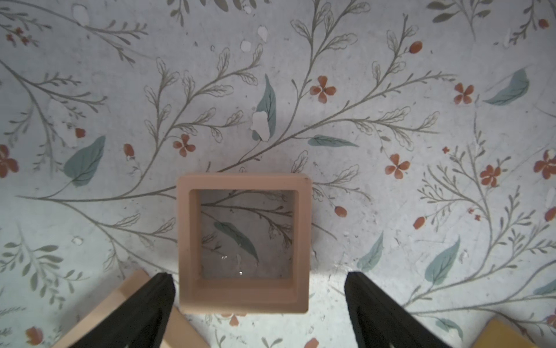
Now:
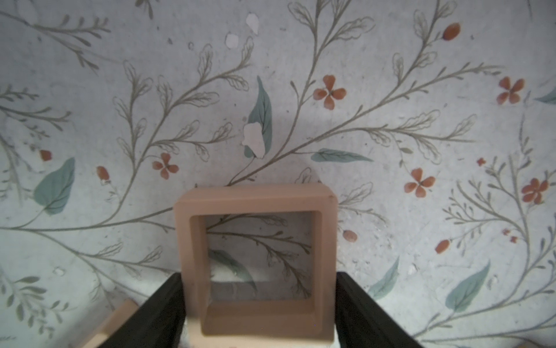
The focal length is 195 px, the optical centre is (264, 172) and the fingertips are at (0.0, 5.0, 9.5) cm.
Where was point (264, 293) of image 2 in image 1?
[264, 264]
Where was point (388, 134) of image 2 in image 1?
[370, 125]
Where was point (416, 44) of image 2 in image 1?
[389, 55]
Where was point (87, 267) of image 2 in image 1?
[104, 237]
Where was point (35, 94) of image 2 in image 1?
[78, 81]
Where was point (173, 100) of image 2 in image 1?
[194, 90]
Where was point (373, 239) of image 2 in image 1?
[360, 215]
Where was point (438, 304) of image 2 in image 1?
[419, 277]
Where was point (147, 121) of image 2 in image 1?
[172, 107]
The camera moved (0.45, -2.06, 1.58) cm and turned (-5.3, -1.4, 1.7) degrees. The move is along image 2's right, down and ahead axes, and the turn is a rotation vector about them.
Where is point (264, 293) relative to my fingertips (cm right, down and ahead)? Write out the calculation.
Same point in image 1: (264, 264)
Lens distortion: small
With the camera's turn undone = (264, 264) rotated by (5.3, 1.4, -1.7) degrees = (271, 243)
Disparity in y = 243 − 293 = -50 px
Pixels from centre = 243 − 172 = 71 px
Depth = (focal length × move down − pixels from centre × move ahead) ÷ disparity = (195 × (-2.06) − 71 × 1.58) ÷ (-50) = (-401.7 − 112.18) ÷ (-50) = -513.88 ÷ (-50) = 10.3 cm
Right of the camera ≈ 0.0 cm
Down from the camera ≈ 6.0 cm
Offset = (right, down, depth) − fingertips = (0.0, 6.0, 10.3) − (0.0, 5.0, 9.5) = (0.0, 1.0, 0.8) cm
Is that point where the fingertips would close? maybe
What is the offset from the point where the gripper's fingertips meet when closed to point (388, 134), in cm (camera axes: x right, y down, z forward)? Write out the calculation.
Same point in image 1: (370, 125)
Lens distortion: small
With the camera's turn undone = (370, 125) rotated by (5.3, 1.4, -1.7) degrees = (378, 101)
Disparity in y = 101 − 134 = -33 px
Pixels from centre = 101 − 172 = -71 px
Depth = (focal length × move down − pixels from centre × move ahead) ÷ disparity = (195 × (-2.06) − (-71) × 1.58) ÷ (-33) = (-401.7 − (-112.18)) ÷ (-33) = -289.52 ÷ (-33) = 8.8 cm
Right of the camera = (x − centre x) × depth ÷ focal length = (388 − 264) × 8.8 ÷ 195 = 5.6 cm
Down from the camera = (y − centre y) × depth ÷ focal length = (134 − 172) × 8.8 ÷ 195 = -1.7 cm
Offset = (right, down, depth) − fingertips = (5.6, -1.7, 8.8) − (0.0, 5.0, 9.5) = (5.6, -6.7, -0.7) cm
Is that point where the fingertips would close? no
